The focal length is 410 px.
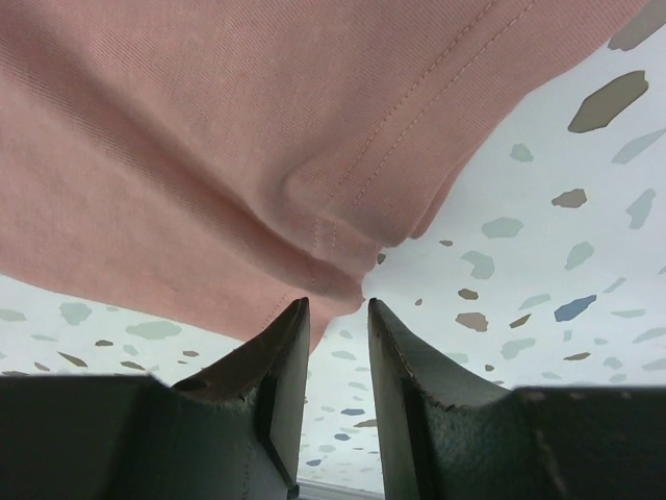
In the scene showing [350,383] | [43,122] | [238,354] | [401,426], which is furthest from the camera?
[350,383]

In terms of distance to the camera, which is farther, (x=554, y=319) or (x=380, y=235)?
(x=554, y=319)

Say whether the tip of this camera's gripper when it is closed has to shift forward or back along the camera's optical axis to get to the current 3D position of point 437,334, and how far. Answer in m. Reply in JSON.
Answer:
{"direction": "forward", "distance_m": 0.053}

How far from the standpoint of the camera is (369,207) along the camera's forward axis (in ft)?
0.433

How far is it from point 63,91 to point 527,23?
0.119 meters

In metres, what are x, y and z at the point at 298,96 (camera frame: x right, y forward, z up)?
(-0.011, 0.107, 0.042)

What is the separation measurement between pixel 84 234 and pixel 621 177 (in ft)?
0.616

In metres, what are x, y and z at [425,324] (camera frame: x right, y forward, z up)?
(0.040, 0.195, -0.032)

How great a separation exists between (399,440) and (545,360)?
0.185 m

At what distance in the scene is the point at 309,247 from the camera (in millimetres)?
150

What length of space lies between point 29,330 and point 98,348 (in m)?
0.032

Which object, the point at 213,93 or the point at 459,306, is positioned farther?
the point at 459,306

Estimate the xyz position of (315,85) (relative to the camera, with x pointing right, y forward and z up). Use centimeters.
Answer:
(-0.7, 10.5, 4.4)

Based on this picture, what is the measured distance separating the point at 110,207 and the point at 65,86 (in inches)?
1.77

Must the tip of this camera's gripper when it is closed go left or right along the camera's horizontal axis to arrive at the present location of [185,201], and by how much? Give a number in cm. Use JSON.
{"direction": "left", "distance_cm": 5.0}

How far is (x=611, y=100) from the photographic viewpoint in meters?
0.110

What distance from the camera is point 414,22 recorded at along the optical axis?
9.4 centimetres

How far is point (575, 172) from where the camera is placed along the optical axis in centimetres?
12.8

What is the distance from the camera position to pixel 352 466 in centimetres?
37.3

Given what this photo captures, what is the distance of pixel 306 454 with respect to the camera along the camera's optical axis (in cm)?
35.0

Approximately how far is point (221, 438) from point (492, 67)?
101mm

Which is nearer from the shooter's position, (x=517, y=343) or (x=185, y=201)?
(x=185, y=201)

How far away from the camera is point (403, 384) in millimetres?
71

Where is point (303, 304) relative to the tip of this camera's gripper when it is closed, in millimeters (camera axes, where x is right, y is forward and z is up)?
(-11, -15, 2)

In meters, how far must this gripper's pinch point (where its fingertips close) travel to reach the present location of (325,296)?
0.020

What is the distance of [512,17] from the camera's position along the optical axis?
93mm

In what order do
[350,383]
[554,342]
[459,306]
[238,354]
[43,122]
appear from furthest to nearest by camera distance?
[350,383]
[554,342]
[459,306]
[43,122]
[238,354]
